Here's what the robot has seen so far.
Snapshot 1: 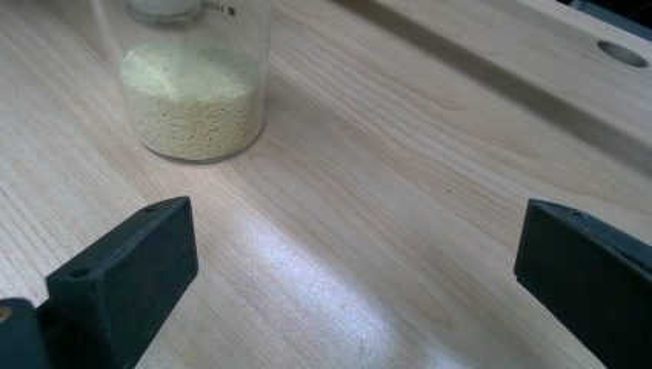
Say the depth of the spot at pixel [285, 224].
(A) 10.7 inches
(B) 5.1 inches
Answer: (B) 5.1 inches
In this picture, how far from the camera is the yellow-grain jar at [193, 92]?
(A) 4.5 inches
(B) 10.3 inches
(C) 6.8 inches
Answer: (A) 4.5 inches
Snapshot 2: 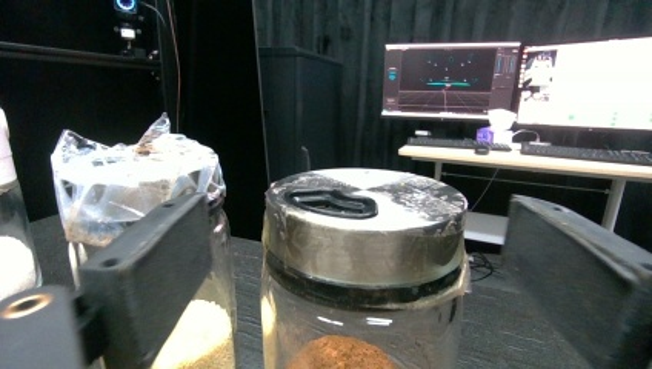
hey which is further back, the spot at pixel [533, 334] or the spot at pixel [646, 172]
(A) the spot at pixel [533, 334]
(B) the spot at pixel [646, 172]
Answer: (B) the spot at pixel [646, 172]
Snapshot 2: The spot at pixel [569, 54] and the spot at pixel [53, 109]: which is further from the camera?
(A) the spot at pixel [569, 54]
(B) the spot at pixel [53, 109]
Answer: (A) the spot at pixel [569, 54]
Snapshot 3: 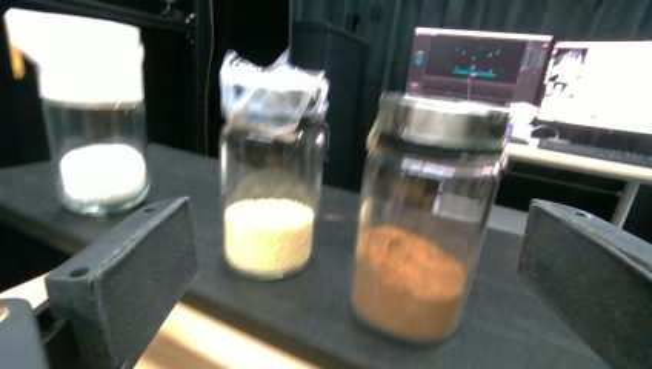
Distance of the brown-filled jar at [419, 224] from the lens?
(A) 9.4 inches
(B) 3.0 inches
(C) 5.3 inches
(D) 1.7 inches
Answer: (C) 5.3 inches
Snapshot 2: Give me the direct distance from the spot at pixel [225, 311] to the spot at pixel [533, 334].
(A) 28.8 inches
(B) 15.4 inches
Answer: (B) 15.4 inches
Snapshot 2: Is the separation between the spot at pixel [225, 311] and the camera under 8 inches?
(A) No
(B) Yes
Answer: (B) Yes
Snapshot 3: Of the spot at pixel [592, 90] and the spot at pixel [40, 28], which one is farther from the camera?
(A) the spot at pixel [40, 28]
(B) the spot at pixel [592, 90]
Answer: (B) the spot at pixel [592, 90]
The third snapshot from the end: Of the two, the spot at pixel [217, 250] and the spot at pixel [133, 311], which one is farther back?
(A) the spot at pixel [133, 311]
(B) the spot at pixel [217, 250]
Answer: (B) the spot at pixel [217, 250]
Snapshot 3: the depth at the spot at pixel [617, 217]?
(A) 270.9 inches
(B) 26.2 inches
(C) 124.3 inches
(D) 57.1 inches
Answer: (D) 57.1 inches
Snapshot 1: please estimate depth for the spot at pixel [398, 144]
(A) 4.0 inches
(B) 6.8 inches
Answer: (B) 6.8 inches
